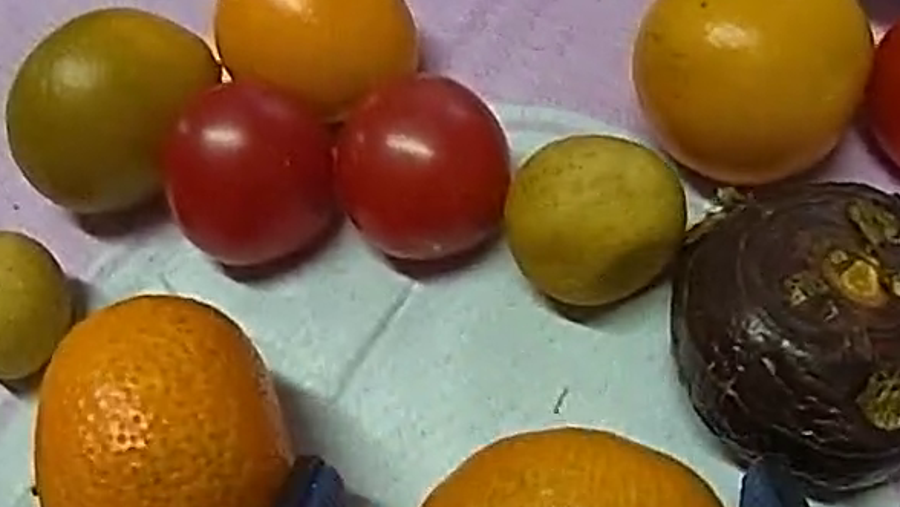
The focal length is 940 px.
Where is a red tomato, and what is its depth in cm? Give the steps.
Location: (418, 152)
Endpoints: (423, 75), (423, 261)
Size in pixels = 261 - 75 = 186 px
Actual size ≈ 3.0 cm
Distance = focal length * actual size / size in pixels = 940 * 3.0 / 186 = 15.2 cm
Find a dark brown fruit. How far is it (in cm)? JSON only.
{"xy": [818, 304], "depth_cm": 12.1}
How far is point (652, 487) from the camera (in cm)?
10.2
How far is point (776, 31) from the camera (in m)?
0.14
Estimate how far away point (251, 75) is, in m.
0.16
